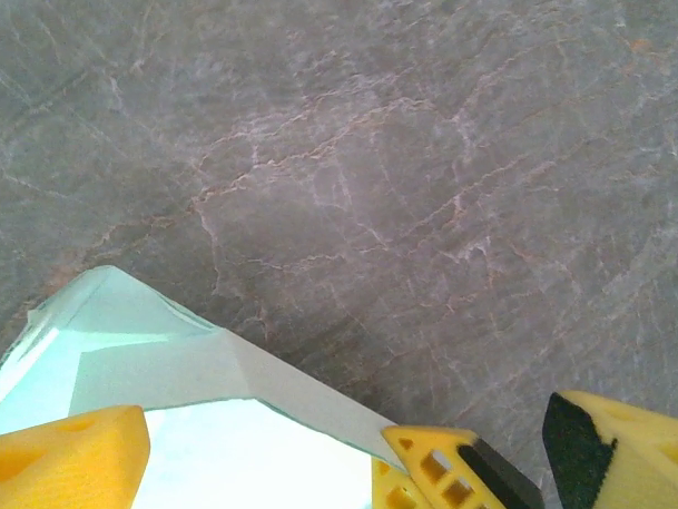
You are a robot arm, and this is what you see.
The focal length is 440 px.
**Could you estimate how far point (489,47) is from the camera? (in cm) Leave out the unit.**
24.4

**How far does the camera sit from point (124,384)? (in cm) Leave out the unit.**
12.4

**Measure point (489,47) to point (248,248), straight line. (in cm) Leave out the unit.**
17.5

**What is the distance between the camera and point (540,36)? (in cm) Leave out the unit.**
25.7

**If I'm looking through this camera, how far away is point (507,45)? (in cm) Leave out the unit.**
24.9

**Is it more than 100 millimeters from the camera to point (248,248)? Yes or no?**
Yes.

